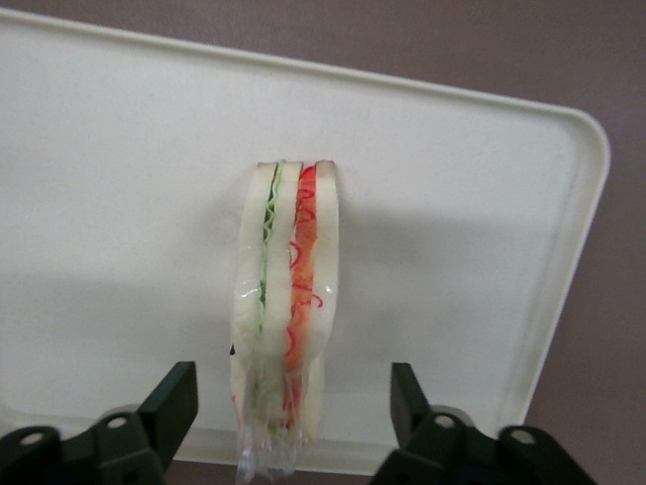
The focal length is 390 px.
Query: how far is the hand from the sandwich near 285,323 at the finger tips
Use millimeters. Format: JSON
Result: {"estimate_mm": 21}
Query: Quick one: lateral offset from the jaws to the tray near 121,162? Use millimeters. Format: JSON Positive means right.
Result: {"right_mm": -106}
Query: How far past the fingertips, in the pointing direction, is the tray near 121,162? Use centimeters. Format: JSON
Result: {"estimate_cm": 7.9}
